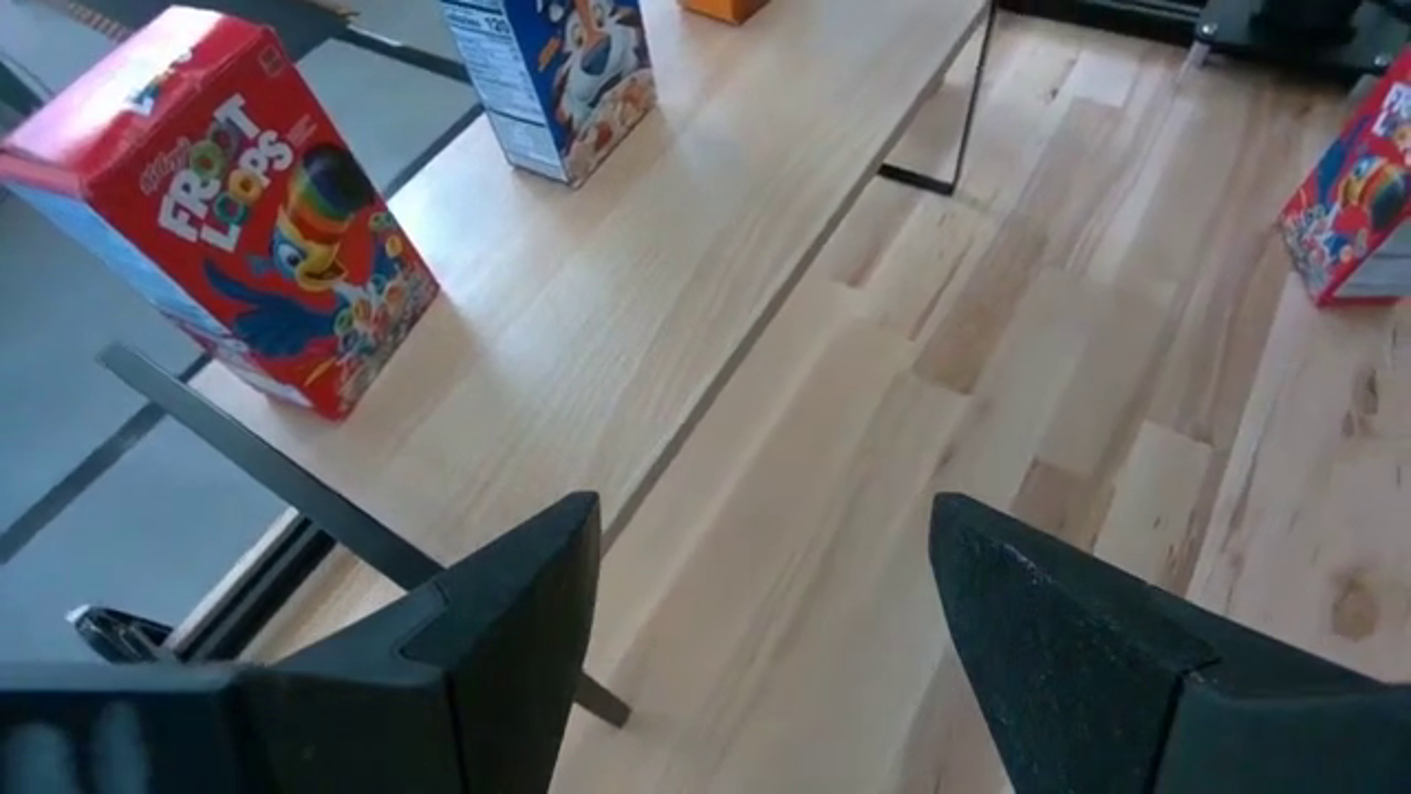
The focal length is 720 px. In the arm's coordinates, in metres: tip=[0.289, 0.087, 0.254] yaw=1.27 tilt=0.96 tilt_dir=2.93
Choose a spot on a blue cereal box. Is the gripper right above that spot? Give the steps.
Blue cereal box: at (556, 56)
Spot straight below the gripper: (808, 773)
Error right in the image ≈ -0.078 m
Error up in the image ≈ 0.228 m
Image right, in the arm's axes = (cos(yaw), sin(yaw)) = (cos(1.27), sin(1.27)) = (0.296, 0.955)
Image up, in the arm's axes = (-sin(yaw), cos(yaw)) = (-0.955, 0.296)
Move = error right · image right + error up · image up = -0.078 · (0.296, 0.955) + 0.228 · (-0.955, 0.296) = (-0.241, -0.007) m
Target = tip + move = (0.289, 0.087) + (-0.241, -0.007) = (0.048, 0.080) m
Length of the move = √((-0.241)² + (-0.007)²) = 0.241 m
Lined up (within 0.02 m)? 0.241 ≥ 0.02, so no
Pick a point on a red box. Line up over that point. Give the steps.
Red box: at (179, 162)
Spot straight below the gripper: (808, 773)
Error right in the image ≈ -0.158 m
Error up in the image ≈ 0.118 m
Image right, in the arm's axes = (cos(yaw), sin(yaw)) = (cos(1.27), sin(1.27)) = (0.296, 0.955)
Image up, in the arm's axes = (-sin(yaw), cos(yaw)) = (-0.955, 0.296)
Move = error right · image right + error up · image up = -0.158 · (0.296, 0.955) + 0.118 · (-0.955, 0.296) = (-0.159, -0.116) m
Target = tip + move = (0.289, 0.087) + (-0.159, -0.116) = (0.130, -0.029) m
Length of the move = √((-0.159)² + (-0.116)²) = 0.197 m
Lined up before moving (within 0.02 m)? 0.197 ≥ 0.02, so no
